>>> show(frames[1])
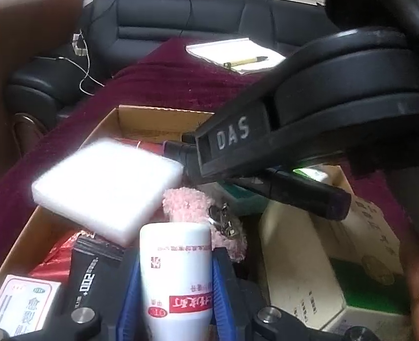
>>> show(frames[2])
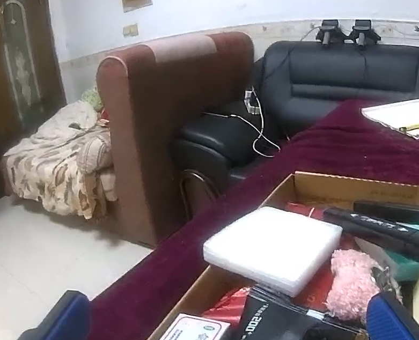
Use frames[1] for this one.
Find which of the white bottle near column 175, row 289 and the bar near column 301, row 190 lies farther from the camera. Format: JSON {"value": "bar"}
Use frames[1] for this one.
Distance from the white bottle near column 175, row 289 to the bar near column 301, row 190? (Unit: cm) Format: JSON {"value_cm": 6.9}
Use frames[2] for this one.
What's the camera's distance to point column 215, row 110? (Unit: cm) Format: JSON {"value_cm": 161.7}
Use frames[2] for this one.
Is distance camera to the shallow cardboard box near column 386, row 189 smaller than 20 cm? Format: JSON {"value": false}
